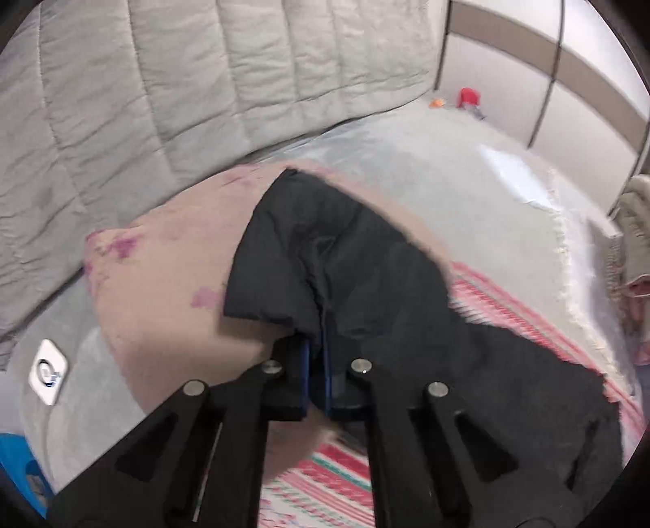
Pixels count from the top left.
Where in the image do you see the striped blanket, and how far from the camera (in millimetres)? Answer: [507, 308], 283 millimeters
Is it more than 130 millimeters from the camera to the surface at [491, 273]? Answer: Yes
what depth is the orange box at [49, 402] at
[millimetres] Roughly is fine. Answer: I can't tell, because I don't see any orange box.
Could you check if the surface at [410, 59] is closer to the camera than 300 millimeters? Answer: No
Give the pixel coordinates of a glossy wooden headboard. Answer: I can't find the glossy wooden headboard in this picture.
